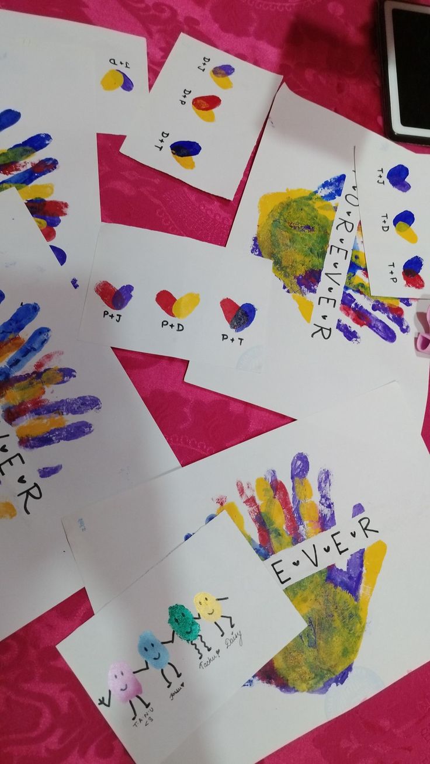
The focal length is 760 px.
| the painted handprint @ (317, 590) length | 18 cm |
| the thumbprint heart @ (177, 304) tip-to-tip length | 3 cm |
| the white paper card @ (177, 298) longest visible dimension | 15 cm |
